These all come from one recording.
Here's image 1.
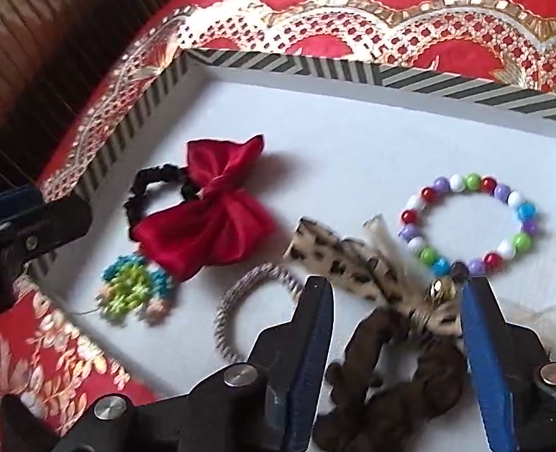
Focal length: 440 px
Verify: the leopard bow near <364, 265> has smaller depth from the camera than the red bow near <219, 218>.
Yep.
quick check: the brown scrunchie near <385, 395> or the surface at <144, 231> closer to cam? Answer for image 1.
brown scrunchie near <385, 395>
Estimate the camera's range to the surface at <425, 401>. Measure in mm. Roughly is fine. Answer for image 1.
171
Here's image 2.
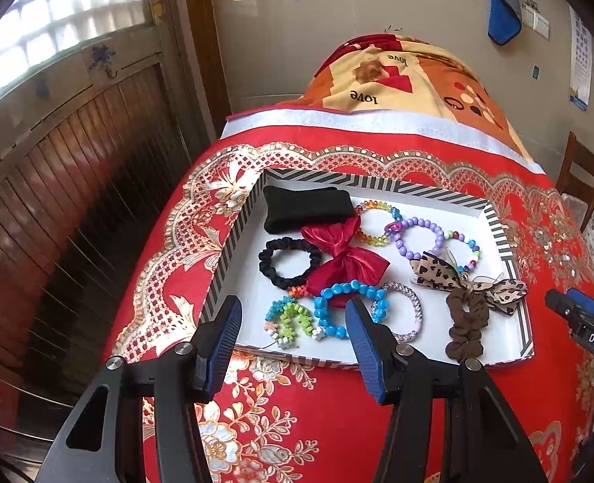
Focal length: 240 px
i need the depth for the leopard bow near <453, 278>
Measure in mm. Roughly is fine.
216
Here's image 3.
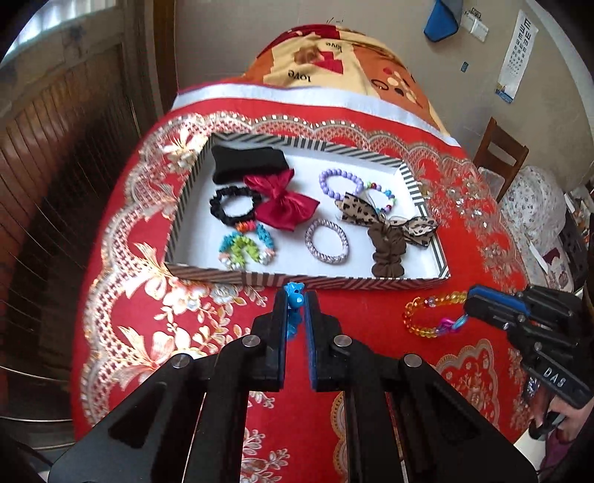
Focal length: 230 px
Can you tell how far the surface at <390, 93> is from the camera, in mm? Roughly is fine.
438
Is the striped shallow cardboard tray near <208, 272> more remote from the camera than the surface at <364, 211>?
Nope.
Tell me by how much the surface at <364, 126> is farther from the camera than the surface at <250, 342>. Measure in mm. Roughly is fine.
311
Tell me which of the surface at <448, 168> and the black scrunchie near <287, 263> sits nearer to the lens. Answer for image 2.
black scrunchie near <287, 263>
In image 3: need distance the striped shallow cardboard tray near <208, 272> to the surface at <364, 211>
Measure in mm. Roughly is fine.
198
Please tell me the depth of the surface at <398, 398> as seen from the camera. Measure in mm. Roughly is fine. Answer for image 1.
174
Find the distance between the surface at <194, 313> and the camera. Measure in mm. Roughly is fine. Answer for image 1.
259
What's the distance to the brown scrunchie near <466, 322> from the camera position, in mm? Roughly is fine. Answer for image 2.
179
